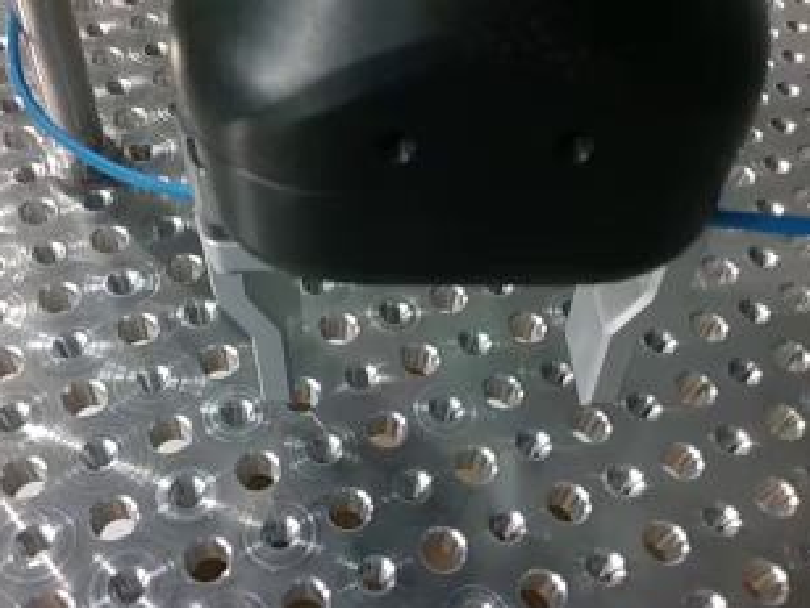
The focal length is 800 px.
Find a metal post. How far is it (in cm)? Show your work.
Position in the image: (51, 27)
Edges: (40, 81), (85, 68)
Span in the image = √((85 - 40)² + (81 - 68)²) = 47 px
True span ≈ 1.0 cm
Depth = focal length · true span / span in the image = 800 · 1.0 / 47 = 17.0 cm
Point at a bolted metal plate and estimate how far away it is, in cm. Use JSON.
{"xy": [69, 485], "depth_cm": 15.6}
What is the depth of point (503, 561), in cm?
15.5
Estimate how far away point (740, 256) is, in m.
0.210
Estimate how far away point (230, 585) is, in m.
0.147
